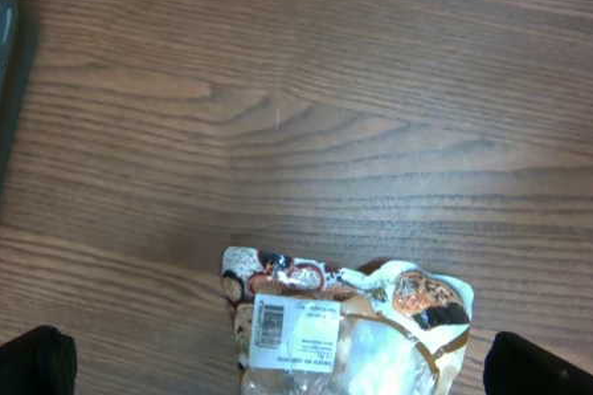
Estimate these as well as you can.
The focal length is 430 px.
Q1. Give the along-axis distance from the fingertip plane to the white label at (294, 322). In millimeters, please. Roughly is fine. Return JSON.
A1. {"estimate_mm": 117}

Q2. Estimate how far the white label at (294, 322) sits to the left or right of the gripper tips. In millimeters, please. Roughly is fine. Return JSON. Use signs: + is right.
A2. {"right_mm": 11}

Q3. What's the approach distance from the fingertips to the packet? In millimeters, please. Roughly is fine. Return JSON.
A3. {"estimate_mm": 116}

